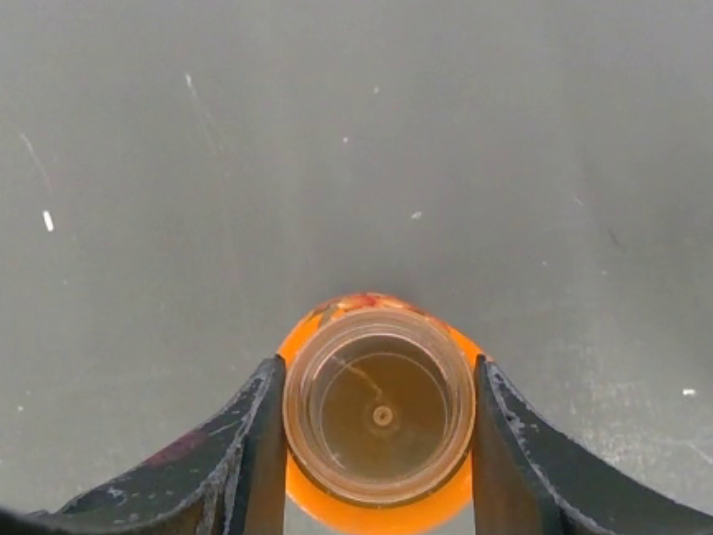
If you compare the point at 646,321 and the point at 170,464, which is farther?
the point at 646,321

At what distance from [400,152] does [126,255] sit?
112 mm

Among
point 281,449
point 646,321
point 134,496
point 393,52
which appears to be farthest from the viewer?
point 393,52

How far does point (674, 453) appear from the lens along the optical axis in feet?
0.74

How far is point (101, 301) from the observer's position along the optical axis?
0.25m

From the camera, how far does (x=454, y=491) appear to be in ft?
0.47

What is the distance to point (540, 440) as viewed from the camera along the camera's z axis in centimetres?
9.6

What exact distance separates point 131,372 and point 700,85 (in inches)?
9.62

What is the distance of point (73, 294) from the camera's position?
0.26 m

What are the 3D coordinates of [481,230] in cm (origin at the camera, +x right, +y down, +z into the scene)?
(4.7, -1.4, 24.3)

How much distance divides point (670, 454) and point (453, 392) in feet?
0.43

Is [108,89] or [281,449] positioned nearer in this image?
[281,449]

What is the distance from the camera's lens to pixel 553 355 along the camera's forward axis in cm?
23.4

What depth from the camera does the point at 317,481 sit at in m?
0.14

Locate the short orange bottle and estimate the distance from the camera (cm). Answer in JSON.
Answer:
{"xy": [372, 506], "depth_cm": 13.9}

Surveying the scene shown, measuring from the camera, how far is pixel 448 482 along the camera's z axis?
0.463 feet

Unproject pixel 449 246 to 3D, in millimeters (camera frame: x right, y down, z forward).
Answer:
(35, -8, 243)

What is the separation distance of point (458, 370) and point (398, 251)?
105 mm
